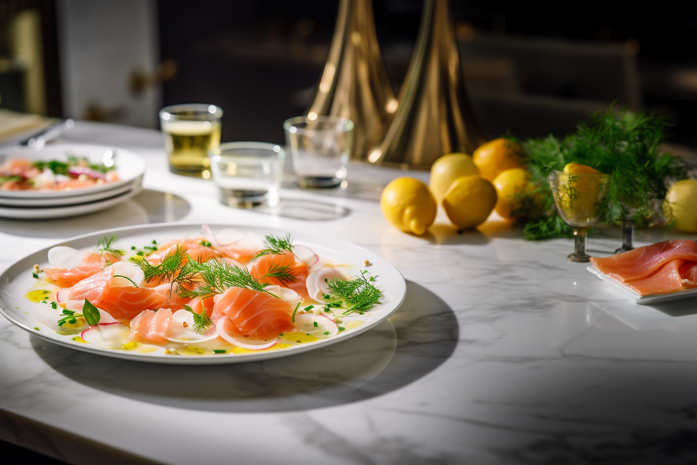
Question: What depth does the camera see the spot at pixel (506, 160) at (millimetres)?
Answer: 1116 millimetres

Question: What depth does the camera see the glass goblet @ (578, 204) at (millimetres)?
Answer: 911 millimetres

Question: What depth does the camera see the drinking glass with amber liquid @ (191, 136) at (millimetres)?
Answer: 1215 millimetres

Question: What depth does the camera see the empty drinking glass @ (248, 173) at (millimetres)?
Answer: 1113 millimetres

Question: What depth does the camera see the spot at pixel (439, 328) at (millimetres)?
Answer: 831 millimetres

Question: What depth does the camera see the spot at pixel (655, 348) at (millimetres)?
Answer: 801 millimetres

